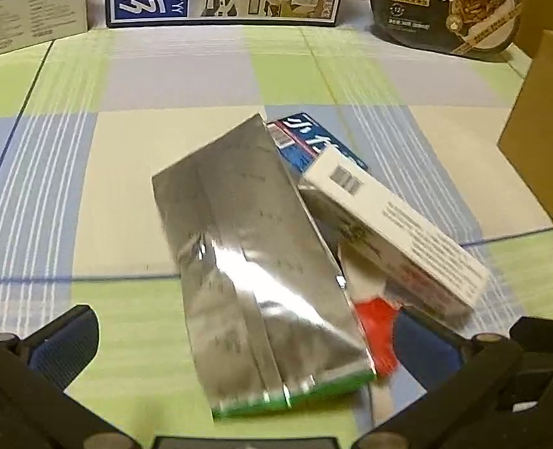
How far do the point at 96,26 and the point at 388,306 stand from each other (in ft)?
1.450

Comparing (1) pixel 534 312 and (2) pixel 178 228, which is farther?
(1) pixel 534 312

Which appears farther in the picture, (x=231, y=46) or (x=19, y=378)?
(x=231, y=46)

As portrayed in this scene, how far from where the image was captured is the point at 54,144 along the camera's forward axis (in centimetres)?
33.5

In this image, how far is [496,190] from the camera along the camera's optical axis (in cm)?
37.5

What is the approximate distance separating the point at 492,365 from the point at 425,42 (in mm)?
535

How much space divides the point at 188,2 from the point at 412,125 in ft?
0.913

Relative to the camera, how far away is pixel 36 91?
378 millimetres

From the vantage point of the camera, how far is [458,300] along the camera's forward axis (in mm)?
251

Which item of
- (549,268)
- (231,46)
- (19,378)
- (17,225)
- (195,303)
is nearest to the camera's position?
(19,378)

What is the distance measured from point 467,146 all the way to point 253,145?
9.23 inches

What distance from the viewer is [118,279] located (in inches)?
10.44

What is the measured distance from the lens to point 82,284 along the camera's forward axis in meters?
0.259

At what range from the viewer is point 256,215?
0.248 m

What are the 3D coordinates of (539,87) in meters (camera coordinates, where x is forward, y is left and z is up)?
(0.349, -0.230, 0.114)

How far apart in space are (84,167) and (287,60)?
0.819 ft

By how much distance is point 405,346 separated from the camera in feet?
0.421

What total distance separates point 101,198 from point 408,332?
9.56 inches

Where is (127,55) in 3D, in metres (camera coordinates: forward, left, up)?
(0.439, 0.151, 0.172)

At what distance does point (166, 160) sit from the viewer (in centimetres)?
34.0

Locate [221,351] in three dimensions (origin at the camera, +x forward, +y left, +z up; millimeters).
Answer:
(219, 26, -61)

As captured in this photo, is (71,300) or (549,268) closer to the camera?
(71,300)

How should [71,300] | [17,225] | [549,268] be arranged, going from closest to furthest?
[71,300] → [17,225] → [549,268]
